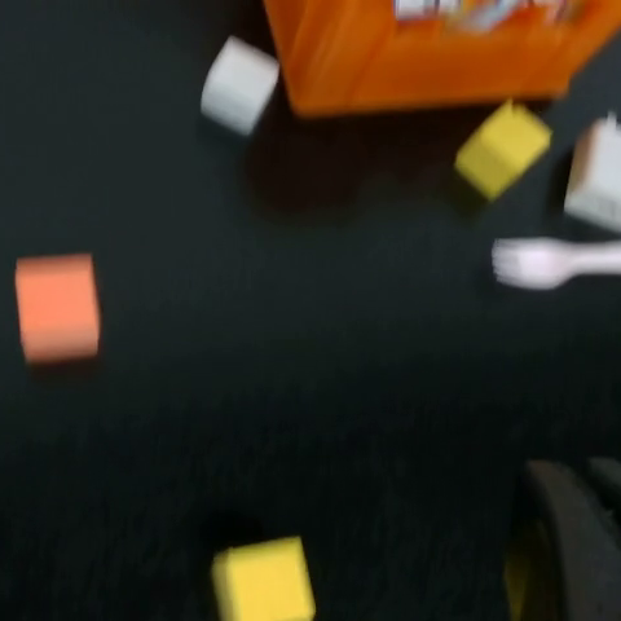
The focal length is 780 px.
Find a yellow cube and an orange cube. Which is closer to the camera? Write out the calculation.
Yellow cube: at (514, 136), depth ≈ 49.2 cm
Orange cube: at (54, 285), depth ≈ 39.2 cm
Comparison: 39.2 < 49.2
Answer: orange cube
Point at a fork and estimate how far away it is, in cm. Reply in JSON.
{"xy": [540, 261], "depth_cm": 50.3}
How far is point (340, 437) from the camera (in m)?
0.434
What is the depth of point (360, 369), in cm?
45.2
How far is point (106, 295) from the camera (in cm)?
43.5
